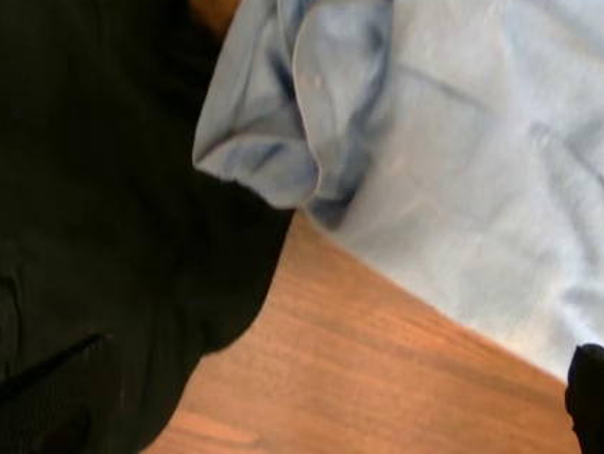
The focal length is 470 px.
<question>How far ahead along the tool axis is the black garment at 64,239 from the TCP?
A. 19.8 cm
B. 11.6 cm</question>
<answer>B.</answer>
<question>In the left-right direction, how far is the black garment at 64,239 from the fingers?
A. 13.2 cm left
B. 13.2 cm right</question>
<answer>A.</answer>
